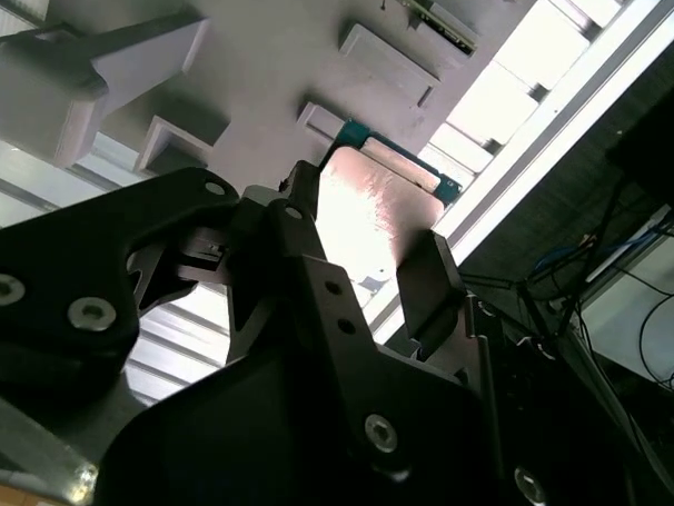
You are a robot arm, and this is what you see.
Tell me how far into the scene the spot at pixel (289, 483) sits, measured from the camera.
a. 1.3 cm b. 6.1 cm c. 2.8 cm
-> b. 6.1 cm
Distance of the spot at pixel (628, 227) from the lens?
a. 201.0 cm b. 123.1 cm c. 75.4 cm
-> b. 123.1 cm
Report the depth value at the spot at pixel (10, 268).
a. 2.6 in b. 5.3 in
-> a. 2.6 in
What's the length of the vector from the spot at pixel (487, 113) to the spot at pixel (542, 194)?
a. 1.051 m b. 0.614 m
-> a. 1.051 m
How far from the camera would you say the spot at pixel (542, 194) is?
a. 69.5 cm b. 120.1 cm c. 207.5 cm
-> b. 120.1 cm
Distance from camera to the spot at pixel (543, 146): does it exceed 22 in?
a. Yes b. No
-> b. No
